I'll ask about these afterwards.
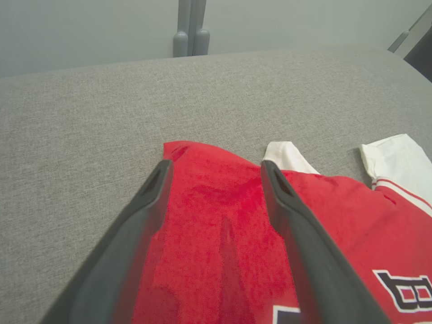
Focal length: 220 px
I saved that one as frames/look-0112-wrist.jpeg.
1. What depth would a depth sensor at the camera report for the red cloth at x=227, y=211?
6.4 in
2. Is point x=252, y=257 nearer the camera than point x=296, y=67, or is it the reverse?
point x=252, y=257
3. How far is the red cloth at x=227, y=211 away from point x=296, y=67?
11.4 in
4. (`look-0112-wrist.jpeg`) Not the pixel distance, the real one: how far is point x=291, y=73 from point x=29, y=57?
21.5 in
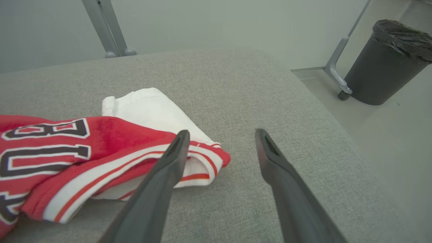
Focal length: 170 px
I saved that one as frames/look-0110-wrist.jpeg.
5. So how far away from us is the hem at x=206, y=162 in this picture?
4.4 in
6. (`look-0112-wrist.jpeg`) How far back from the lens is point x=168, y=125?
9.0 in
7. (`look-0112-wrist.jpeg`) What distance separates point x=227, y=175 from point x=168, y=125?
4.0 in
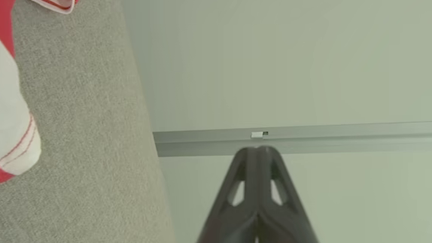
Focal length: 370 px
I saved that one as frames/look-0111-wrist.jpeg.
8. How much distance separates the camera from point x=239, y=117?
30.3 in
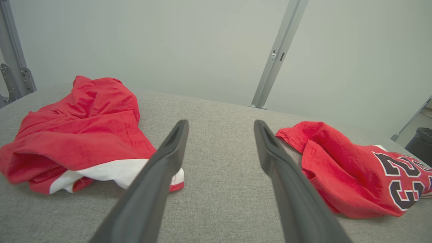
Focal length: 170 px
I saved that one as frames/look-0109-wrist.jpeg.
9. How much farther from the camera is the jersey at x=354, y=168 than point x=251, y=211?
2.2 in
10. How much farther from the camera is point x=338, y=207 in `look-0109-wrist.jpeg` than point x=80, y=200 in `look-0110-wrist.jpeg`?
3.9 in
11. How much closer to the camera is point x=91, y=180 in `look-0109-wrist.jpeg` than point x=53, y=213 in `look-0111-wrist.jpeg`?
2.7 in
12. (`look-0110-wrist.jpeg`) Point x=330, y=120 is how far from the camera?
10.1 in
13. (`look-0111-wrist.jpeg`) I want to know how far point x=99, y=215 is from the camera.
11.6 in
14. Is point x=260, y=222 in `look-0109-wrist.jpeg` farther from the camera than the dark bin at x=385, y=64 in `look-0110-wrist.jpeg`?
no
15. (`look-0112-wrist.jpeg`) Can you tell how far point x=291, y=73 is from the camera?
13.1 in
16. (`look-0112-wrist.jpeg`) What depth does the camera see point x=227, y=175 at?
6.3 in
